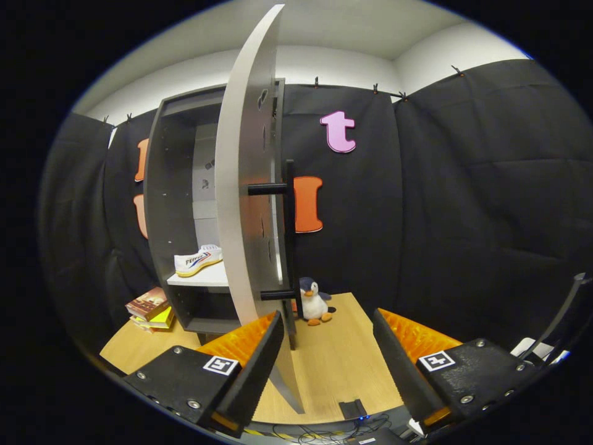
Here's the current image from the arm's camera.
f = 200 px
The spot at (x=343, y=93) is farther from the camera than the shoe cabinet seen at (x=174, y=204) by 0.33m.
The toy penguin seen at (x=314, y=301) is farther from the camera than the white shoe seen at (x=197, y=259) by 0.18m.
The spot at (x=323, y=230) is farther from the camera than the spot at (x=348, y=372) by 0.58m.
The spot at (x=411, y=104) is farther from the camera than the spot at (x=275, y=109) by 0.40m.
